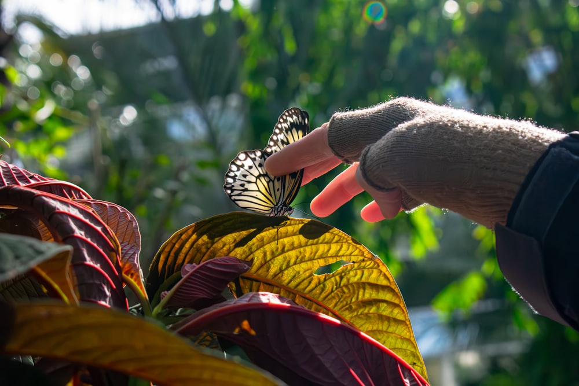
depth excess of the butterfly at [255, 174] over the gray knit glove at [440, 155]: 144 millimetres.
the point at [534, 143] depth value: 520 millimetres.
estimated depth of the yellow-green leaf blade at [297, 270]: 538 millimetres.
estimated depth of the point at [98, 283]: 464 millimetres.
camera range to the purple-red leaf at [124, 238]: 528 millimetres.
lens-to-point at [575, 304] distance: 490 millimetres.
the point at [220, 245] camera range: 538 millimetres.
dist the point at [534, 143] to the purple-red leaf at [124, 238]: 282 millimetres.
